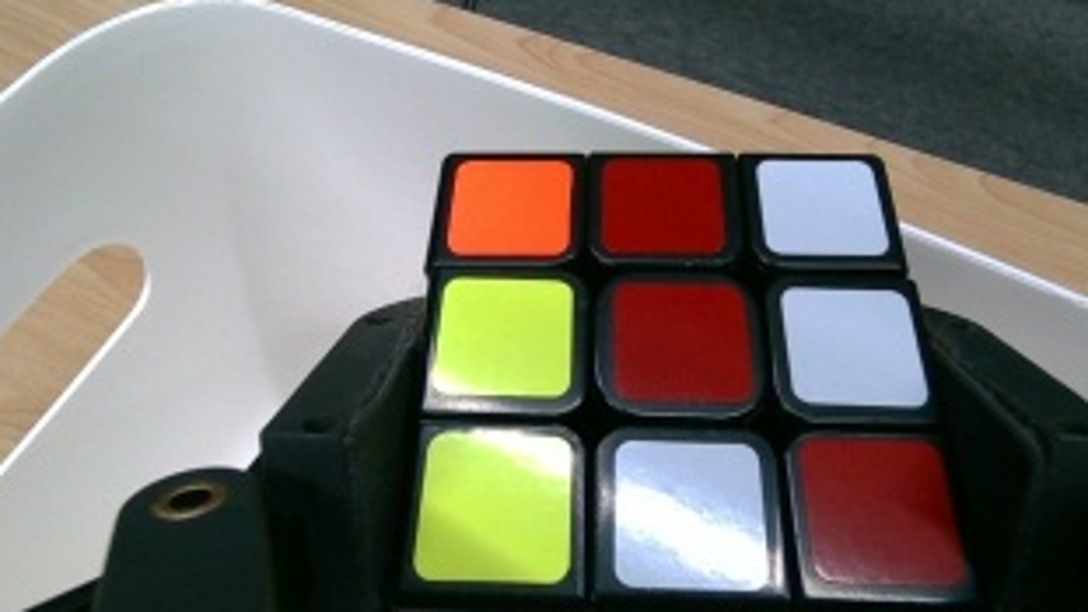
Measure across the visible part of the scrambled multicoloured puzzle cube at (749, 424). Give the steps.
Physical span ~ 5.7 cm
Edges: (421, 424), (935, 424)
Apparent span = 935 - 421 = 514 px
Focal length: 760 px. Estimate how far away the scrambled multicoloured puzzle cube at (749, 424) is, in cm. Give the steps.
Depth = focal length * physical span / apparent span = 760 * 5.7 / 514 = 8.4 cm
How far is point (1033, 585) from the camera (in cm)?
7.2
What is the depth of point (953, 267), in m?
0.128
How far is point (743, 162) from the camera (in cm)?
10.7
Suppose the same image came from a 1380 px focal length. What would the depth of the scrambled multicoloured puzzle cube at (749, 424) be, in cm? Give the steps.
Depth = focal length * physical span / apparent span = 1380 * 5.7 / 514 = 15.3 cm
